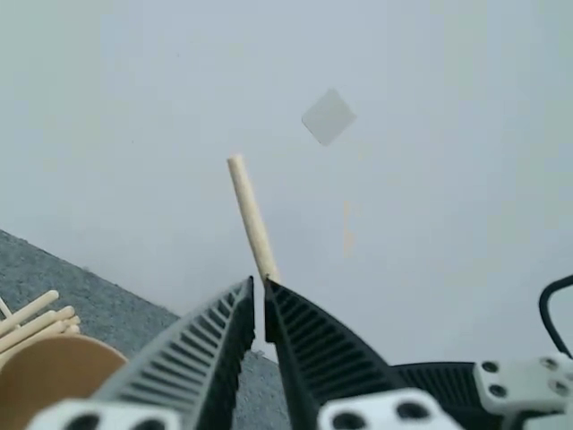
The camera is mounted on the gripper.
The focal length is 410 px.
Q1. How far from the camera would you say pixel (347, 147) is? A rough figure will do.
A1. About 18 in from the camera.

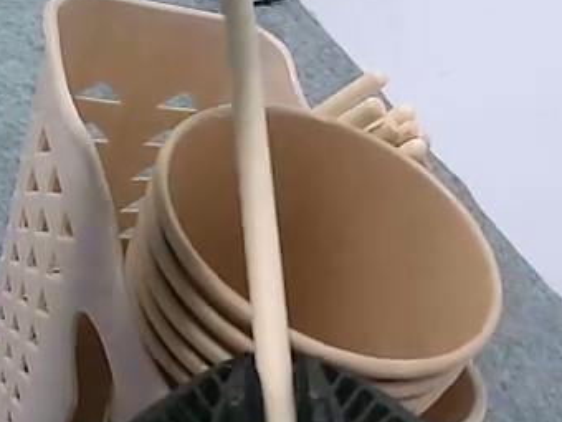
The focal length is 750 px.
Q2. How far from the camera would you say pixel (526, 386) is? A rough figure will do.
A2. About 21 in from the camera.

